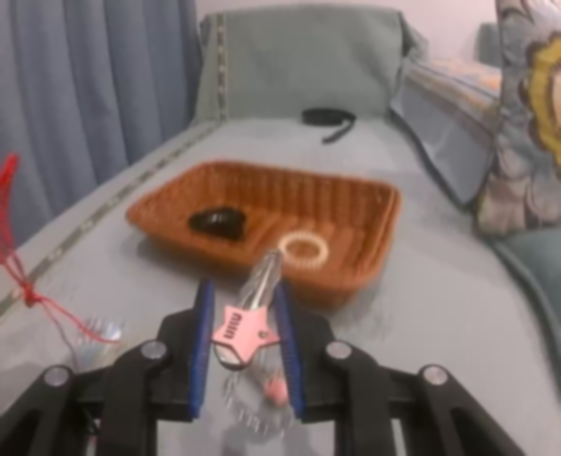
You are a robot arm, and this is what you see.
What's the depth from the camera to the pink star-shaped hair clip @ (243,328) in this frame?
Roughly 11.1 centimeters from the viewpoint.
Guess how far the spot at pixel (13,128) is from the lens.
43.6 centimeters, roughly.
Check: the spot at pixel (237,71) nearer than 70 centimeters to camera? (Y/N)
N
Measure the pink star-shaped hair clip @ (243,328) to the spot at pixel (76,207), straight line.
It comes to 58.6 centimeters.
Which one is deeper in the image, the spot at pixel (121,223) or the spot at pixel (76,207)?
The spot at pixel (76,207) is further.
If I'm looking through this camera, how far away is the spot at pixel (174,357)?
It's about 7.7 centimeters away.
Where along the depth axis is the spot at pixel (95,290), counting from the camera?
Approximately 32.1 centimeters.
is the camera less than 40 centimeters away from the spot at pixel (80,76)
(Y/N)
N
